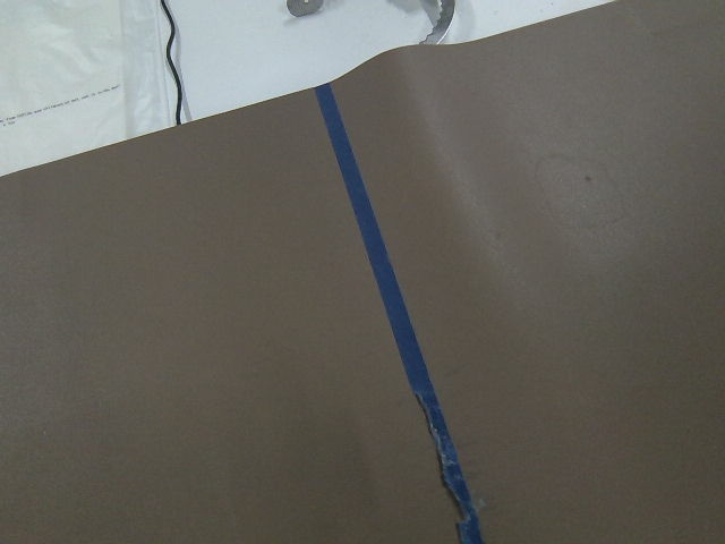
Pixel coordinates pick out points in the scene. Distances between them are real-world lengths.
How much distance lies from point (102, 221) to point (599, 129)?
28.9 centimetres

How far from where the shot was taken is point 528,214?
0.280 m

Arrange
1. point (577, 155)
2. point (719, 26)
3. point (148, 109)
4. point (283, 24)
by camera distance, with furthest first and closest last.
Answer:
1. point (283, 24)
2. point (148, 109)
3. point (719, 26)
4. point (577, 155)

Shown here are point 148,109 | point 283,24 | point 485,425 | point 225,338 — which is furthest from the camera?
point 283,24

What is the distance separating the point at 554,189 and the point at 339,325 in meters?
0.137

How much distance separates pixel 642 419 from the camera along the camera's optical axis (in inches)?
9.22

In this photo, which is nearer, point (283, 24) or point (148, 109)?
point (148, 109)

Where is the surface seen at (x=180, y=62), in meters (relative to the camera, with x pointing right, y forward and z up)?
(-0.171, 0.493, 0.199)

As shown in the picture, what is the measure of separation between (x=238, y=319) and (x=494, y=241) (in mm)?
139

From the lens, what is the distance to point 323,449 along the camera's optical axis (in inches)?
9.53

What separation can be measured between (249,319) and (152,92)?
1.019 ft

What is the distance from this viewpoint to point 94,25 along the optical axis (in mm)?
520

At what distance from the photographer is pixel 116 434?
255 mm

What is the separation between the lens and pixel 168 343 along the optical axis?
271mm

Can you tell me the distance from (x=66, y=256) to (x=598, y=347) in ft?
0.941

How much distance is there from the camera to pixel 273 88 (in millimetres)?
472

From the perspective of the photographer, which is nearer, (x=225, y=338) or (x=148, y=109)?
(x=225, y=338)

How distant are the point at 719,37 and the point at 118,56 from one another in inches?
19.29

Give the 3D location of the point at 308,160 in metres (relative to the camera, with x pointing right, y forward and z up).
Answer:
(-0.032, 0.308, 0.067)

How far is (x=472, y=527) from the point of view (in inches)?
8.78

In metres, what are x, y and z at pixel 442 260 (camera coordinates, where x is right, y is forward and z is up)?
(0.041, 0.274, 0.008)

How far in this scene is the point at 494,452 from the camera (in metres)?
0.234

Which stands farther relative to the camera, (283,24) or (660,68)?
(283,24)
